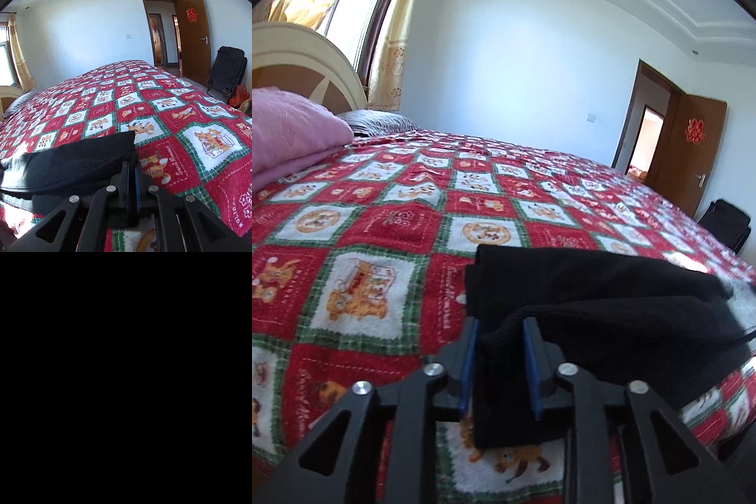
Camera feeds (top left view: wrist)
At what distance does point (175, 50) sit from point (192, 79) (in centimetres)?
197.2

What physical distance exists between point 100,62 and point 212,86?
6.800 feet

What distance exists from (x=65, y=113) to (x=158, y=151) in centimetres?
43.0

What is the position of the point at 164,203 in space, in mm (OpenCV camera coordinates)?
(22, 45, 57)

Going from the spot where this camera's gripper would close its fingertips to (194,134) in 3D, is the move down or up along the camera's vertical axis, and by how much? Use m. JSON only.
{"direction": "up", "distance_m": 0.033}

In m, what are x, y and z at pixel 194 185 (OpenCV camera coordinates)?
(0.065, 0.055, 0.090)

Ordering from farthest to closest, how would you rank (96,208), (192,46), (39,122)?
1. (192,46)
2. (39,122)
3. (96,208)

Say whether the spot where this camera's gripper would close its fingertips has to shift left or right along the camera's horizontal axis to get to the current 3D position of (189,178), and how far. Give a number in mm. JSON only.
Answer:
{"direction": "right", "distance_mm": 58}

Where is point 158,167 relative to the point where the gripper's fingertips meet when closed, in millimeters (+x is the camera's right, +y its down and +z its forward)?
(32, 4, 1)

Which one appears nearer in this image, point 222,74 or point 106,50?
point 222,74

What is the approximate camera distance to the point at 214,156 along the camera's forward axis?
10.5 cm

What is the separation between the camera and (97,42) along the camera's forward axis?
184.1 centimetres

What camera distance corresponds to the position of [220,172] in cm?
8.6

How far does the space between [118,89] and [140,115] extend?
11.93 inches

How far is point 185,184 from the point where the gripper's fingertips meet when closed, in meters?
0.062

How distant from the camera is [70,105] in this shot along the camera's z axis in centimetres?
50.2

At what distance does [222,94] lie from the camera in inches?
50.41

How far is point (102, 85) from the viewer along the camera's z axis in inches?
24.66

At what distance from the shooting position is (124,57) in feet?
6.884

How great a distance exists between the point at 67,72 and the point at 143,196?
262.2 centimetres

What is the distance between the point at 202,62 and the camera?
1690 millimetres

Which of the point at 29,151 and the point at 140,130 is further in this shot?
the point at 29,151

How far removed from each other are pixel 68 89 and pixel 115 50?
5.584 ft

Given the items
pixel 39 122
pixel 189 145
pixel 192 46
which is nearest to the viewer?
pixel 189 145

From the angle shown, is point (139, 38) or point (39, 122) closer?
point (39, 122)

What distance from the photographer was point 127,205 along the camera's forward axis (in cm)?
6.0

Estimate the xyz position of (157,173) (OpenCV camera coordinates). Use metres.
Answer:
(0.035, 0.053, 0.121)
